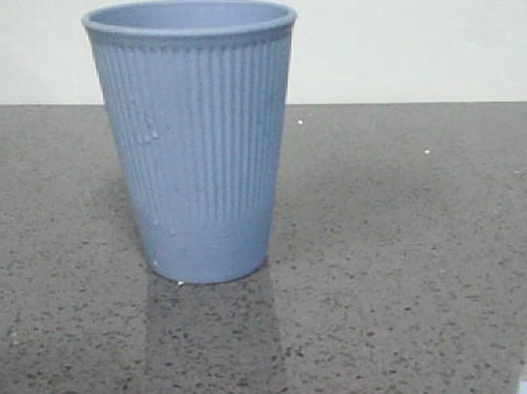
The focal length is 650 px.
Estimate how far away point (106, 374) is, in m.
0.232
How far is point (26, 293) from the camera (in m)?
0.281
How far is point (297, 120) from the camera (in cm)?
50.0
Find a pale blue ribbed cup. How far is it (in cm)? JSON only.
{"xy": [193, 139], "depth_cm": 24.2}
